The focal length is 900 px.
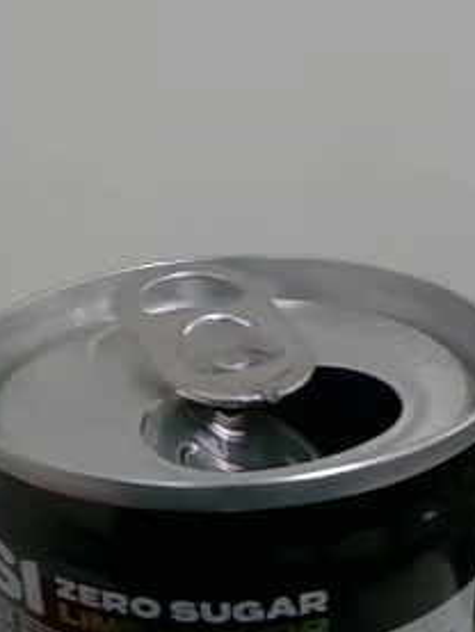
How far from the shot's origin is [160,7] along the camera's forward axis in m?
0.190

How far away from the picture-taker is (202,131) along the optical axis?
19.8 cm

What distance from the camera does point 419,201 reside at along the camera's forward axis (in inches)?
9.10

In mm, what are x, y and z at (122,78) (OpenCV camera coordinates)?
(-24, -49, 190)

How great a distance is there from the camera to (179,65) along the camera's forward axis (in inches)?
7.61

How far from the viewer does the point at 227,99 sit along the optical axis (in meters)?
0.199

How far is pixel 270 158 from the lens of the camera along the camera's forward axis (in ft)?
0.678

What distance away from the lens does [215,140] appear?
7.85 inches

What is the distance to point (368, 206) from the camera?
0.733 feet

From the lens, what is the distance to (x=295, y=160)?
0.210 metres
